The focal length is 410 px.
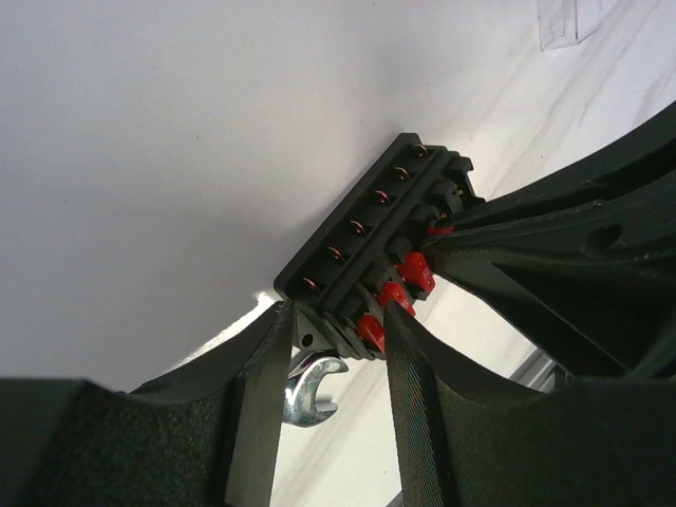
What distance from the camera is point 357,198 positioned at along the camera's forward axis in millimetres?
166

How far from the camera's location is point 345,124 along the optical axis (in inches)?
6.47

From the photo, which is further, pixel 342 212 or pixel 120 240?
pixel 342 212

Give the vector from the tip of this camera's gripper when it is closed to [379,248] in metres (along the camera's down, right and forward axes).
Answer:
(-0.020, 0.022, 0.006)

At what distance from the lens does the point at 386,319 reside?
0.14 metres

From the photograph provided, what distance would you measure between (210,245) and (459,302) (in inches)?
6.35

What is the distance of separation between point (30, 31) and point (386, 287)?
0.13 metres

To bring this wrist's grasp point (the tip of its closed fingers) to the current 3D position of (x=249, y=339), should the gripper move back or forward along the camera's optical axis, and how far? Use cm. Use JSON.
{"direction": "back", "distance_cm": 4.6}

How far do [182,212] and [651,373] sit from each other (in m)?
0.14

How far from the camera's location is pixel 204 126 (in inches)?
5.05

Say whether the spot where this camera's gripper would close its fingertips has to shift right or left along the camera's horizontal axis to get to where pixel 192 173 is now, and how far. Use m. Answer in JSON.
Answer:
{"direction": "left", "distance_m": 0.039}

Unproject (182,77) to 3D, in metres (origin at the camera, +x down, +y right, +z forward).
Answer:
(-0.053, -0.046, 0.121)

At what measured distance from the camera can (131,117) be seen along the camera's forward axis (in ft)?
0.38

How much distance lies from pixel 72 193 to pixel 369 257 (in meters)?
0.10

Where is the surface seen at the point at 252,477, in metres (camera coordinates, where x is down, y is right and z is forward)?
(0.048, -0.018, 0.088)

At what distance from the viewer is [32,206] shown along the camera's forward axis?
0.341 ft

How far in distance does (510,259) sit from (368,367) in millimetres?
100

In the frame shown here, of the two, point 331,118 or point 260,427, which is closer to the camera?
point 260,427

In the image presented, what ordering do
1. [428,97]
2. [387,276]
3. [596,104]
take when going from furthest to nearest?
[596,104] → [428,97] → [387,276]

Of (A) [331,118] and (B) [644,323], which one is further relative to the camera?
(A) [331,118]

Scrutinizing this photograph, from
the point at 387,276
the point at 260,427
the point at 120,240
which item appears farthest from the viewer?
the point at 387,276

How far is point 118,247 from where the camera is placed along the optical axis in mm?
119

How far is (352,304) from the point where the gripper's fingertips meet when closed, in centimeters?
1.1

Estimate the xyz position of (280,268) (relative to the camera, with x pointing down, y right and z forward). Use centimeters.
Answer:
(0.5, -2.2, 15.7)

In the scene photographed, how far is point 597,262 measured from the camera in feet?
0.34

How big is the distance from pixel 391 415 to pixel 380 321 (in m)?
0.09

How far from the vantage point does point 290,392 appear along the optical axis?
16.6cm
